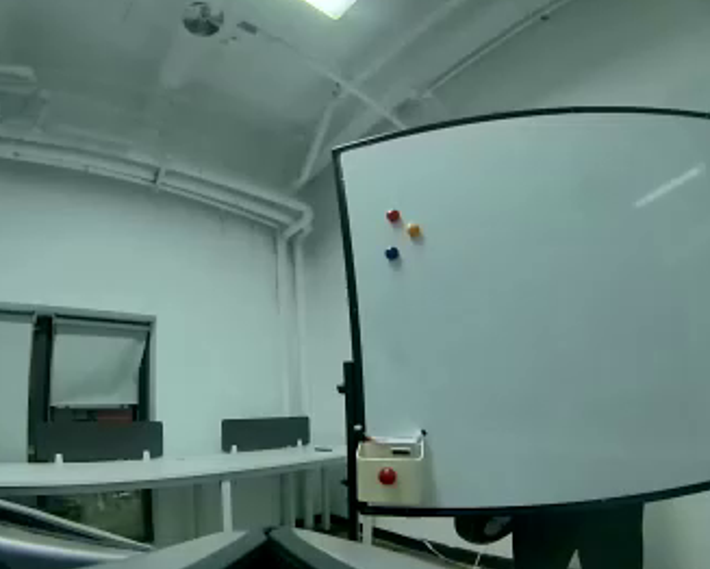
Q1. how much farther is point (389, 535) compared to point (207, 528)
(in metres)
A1. roughly 0.44 m

Q2. How far are the box near (396, 470) and point (248, 105) from each other (metres)?
A2. roughly 2.90 m

Q3. Is the box near (396, 470) less than 0.21 m out from the lens? Answer yes or no.
A3. no

